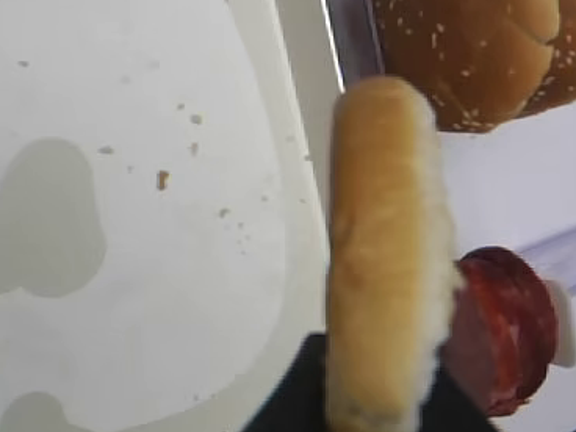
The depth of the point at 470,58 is 256 mm.
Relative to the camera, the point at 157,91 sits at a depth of 287 mm.
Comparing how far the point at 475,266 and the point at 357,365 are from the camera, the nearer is the point at 357,365.
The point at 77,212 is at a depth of 277 mm.
